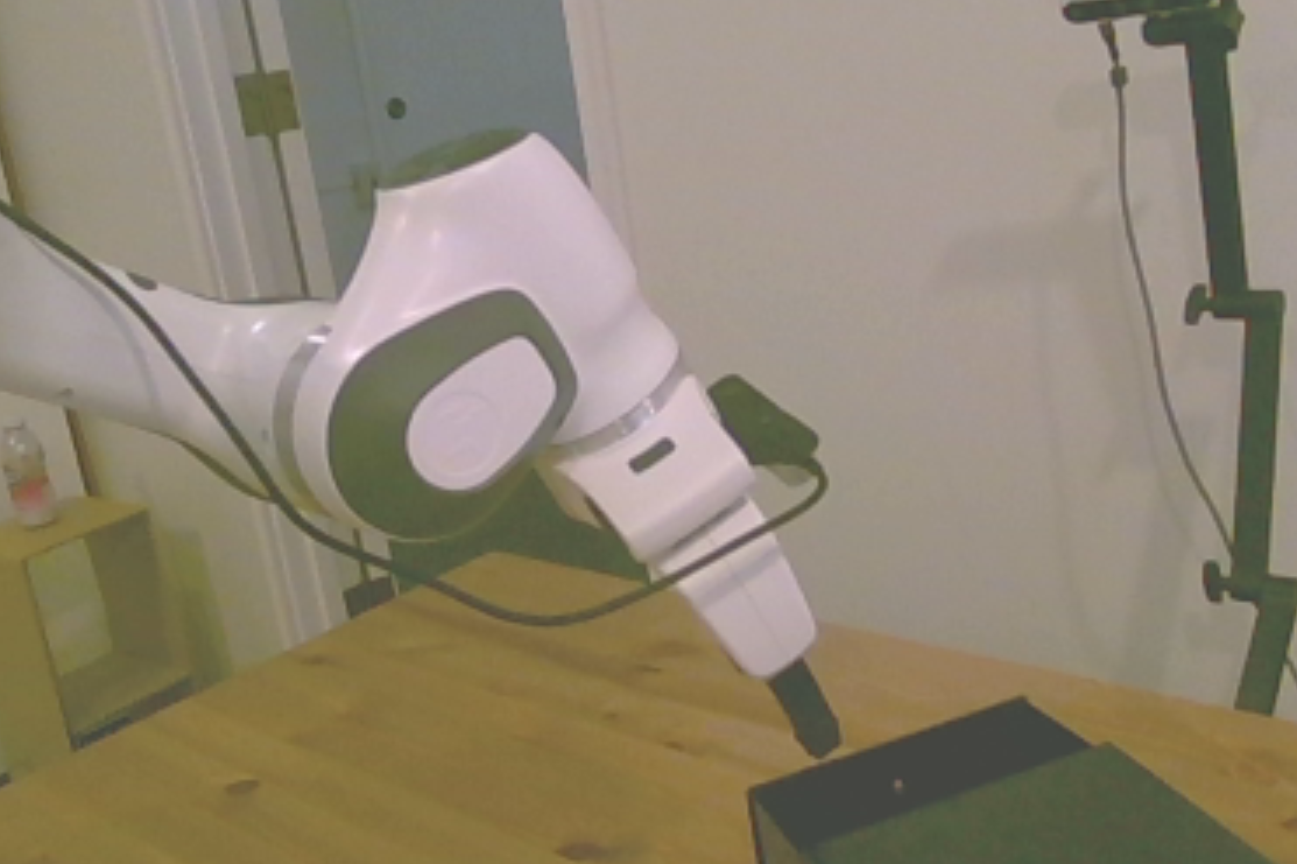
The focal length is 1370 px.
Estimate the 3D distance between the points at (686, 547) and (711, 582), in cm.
1.8
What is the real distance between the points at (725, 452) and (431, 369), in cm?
13.4
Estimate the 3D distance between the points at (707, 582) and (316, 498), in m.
0.165
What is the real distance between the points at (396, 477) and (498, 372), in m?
0.057
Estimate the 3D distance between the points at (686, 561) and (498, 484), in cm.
9.1
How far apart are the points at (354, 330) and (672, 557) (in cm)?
16.3
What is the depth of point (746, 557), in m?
0.586
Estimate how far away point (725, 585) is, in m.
0.585
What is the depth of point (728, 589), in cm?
58.5
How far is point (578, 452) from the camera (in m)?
0.607
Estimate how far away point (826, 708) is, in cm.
68.0
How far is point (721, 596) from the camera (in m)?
0.585
